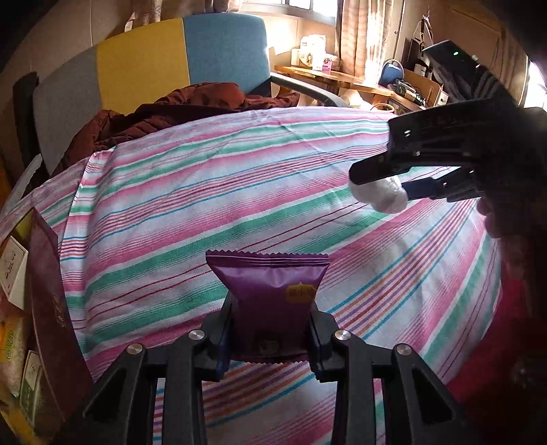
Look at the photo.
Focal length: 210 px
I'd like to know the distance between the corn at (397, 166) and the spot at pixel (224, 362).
not in frame
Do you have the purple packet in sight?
yes
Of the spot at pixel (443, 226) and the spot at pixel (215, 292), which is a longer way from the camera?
the spot at pixel (443, 226)
